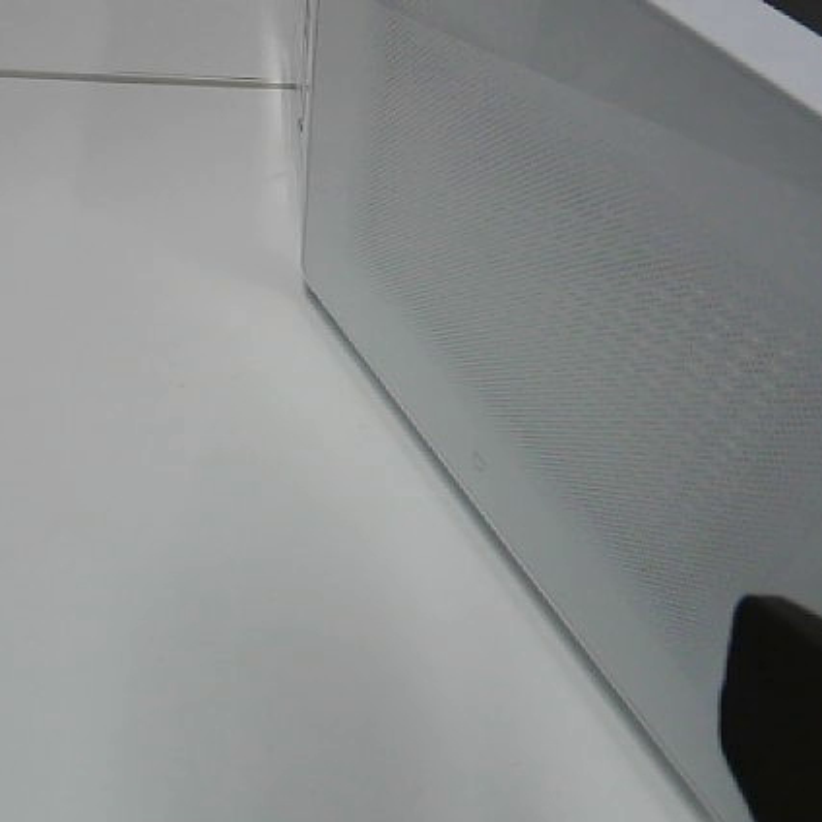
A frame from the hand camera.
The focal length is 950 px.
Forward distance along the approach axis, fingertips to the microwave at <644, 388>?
That'd be 0.194 metres.
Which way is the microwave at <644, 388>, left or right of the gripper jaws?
From what I can see, right.
